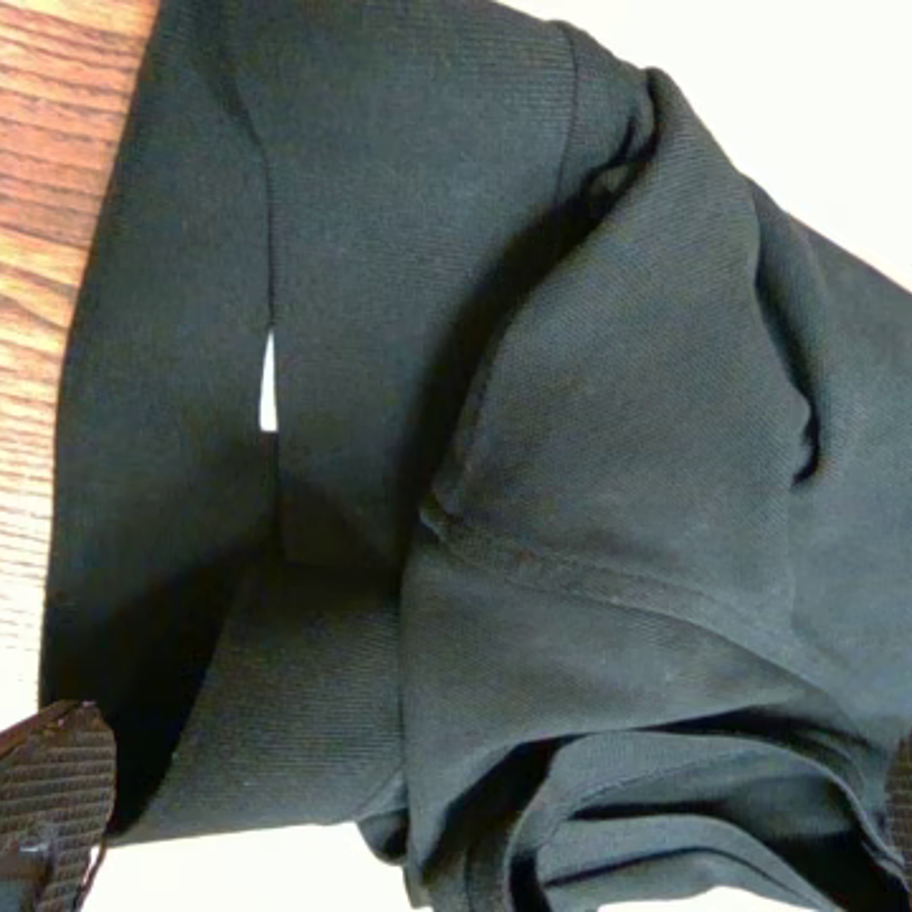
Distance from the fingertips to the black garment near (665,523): 0.076 m.
